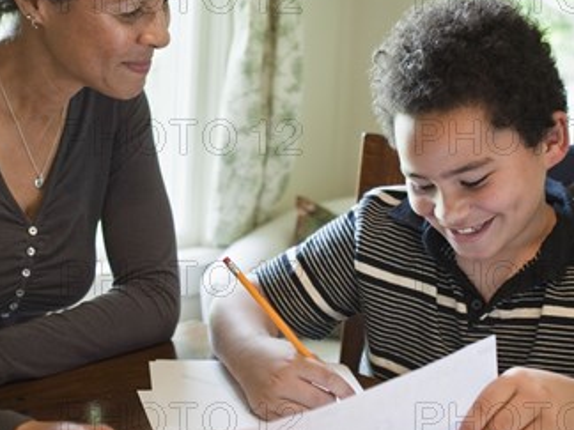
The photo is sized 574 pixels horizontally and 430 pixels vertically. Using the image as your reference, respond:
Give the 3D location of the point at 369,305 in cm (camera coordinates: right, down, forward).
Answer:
(11, 13, 114)

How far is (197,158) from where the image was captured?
8.64ft

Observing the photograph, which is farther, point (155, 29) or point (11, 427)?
point (155, 29)

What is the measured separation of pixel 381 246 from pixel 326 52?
6.50 feet

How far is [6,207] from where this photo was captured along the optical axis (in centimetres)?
107

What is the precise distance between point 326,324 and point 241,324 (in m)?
0.19

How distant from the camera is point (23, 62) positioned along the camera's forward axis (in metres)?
1.13

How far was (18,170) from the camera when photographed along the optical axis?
1.12m

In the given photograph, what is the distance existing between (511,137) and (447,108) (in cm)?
8

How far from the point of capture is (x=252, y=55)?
2.43 metres

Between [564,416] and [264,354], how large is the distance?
0.34 meters

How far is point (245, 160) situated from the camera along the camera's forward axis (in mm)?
2486

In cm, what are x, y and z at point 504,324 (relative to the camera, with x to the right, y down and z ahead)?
(27, 14, 104)

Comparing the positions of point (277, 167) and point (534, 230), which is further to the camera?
point (277, 167)

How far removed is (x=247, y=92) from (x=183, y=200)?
43cm

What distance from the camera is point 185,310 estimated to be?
8.32ft

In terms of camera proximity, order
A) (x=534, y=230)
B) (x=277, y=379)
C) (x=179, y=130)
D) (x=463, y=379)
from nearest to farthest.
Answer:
(x=463, y=379) → (x=277, y=379) → (x=534, y=230) → (x=179, y=130)

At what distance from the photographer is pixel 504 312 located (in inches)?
41.0

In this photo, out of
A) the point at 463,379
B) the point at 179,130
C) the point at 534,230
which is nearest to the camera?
the point at 463,379

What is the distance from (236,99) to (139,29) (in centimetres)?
137

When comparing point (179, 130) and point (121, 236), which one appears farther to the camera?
point (179, 130)

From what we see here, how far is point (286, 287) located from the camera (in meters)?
1.18

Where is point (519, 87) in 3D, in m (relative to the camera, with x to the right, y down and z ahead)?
(0.28, -0.15, 0.97)
